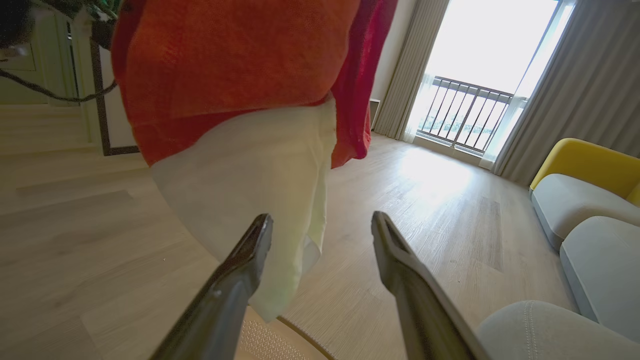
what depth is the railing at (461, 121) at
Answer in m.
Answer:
3.393m
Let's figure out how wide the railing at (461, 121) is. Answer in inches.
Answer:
34.7in
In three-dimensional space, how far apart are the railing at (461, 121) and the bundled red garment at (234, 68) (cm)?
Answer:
391.2cm
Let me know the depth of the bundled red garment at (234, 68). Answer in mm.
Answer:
120mm
